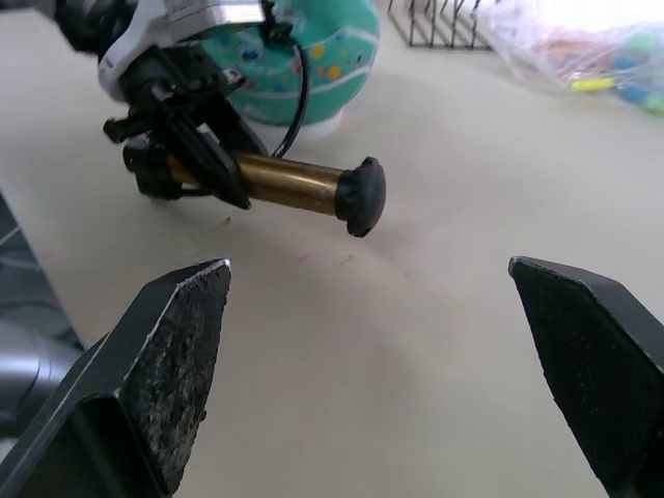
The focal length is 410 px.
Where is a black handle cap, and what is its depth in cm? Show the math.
Pixel: (363, 187)
Edge pixels: (360, 166), (360, 237)
Apparent span = 237 - 166 = 71 px
True span ≈ 4.4 cm
Distance = focal length * true span / apparent span = 410 * 4.4 / 71 = 25.4 cm
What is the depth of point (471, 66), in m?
0.537
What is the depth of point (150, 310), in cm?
6.7
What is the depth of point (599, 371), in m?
0.070
